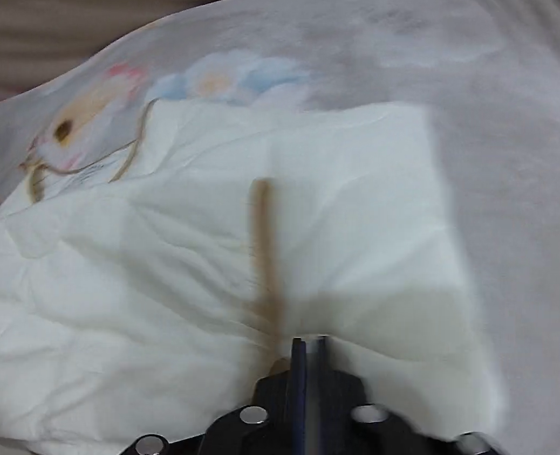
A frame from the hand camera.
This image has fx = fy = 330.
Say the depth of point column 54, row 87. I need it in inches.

About 17.2 in

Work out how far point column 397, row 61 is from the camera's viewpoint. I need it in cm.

About 26.5 cm

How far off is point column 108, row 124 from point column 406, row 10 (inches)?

About 14.0 in

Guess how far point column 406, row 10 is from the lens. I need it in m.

About 0.301 m

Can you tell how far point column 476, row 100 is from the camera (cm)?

About 22.8 cm

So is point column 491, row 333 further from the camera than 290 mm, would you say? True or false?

False

